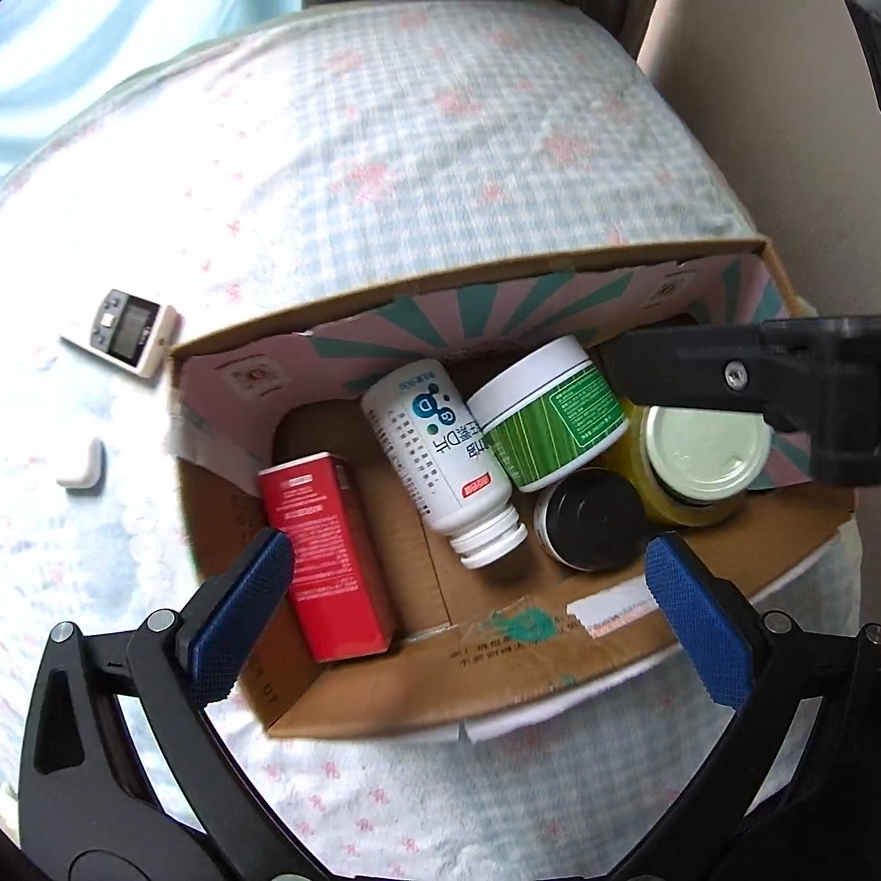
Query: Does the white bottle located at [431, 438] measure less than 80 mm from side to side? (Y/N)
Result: Y
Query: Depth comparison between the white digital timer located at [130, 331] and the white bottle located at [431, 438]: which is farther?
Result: The white digital timer, it's more distant.
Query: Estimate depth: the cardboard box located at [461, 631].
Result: Looks like 202 mm.
